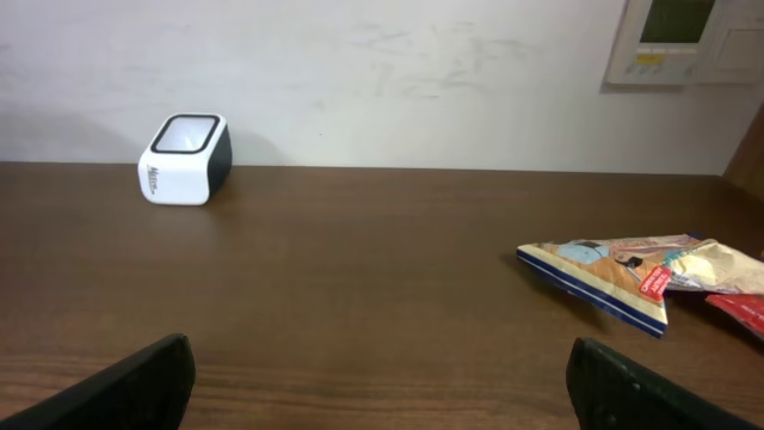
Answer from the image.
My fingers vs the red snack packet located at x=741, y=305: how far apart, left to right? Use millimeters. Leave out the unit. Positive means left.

-298

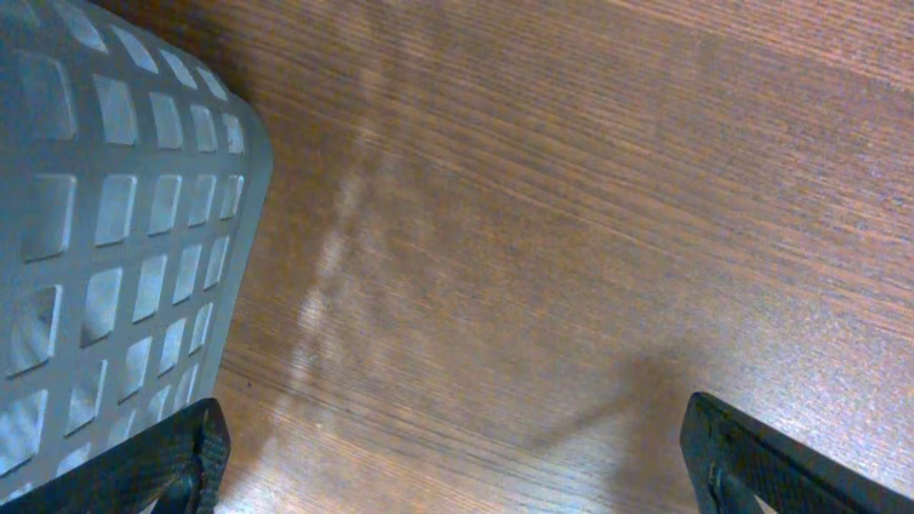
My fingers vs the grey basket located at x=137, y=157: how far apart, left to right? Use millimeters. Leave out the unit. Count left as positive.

107

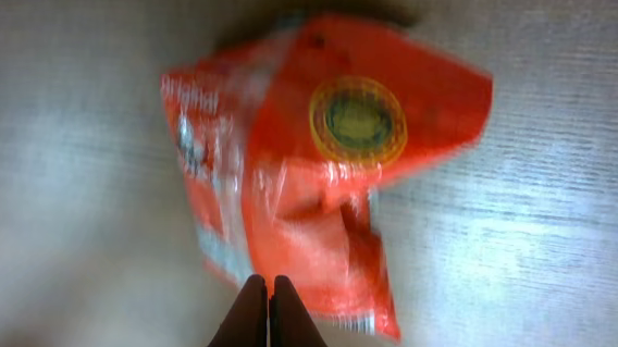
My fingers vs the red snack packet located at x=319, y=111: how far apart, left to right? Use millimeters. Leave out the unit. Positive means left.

-15

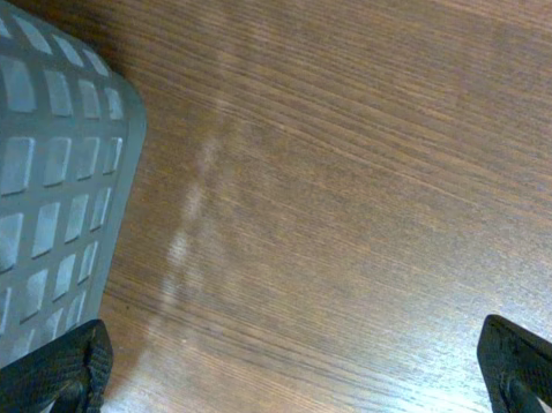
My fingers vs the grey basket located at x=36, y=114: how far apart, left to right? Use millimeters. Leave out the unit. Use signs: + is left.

106

